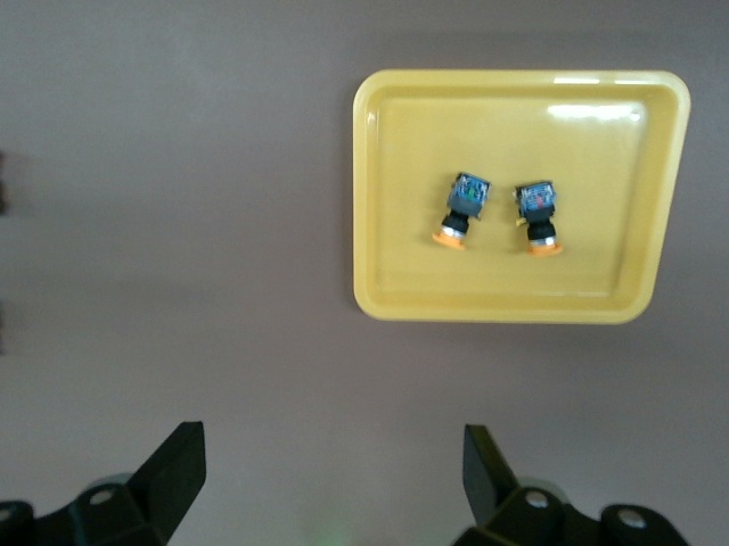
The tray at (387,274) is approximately 33.2 centimetres in width.
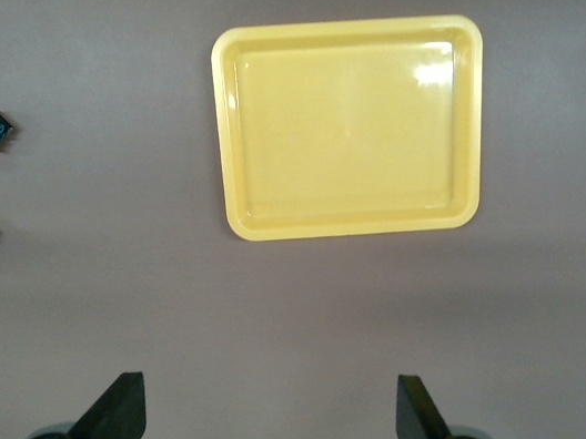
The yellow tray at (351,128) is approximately 33.3 centimetres in width.
